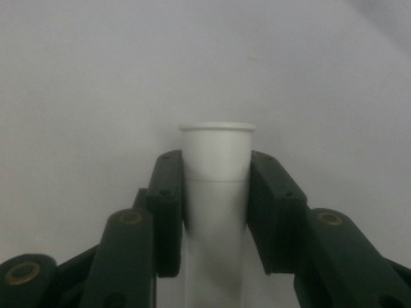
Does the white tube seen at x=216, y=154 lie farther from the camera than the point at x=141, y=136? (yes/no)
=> No.
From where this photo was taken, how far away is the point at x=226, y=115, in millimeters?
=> 123 millimeters.
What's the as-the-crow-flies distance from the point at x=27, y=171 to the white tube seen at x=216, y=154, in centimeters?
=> 9.4 centimeters.
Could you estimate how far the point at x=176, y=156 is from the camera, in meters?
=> 0.091 meters.
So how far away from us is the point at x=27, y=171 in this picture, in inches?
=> 4.7 inches.
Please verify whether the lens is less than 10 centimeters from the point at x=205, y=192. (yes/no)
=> Yes.
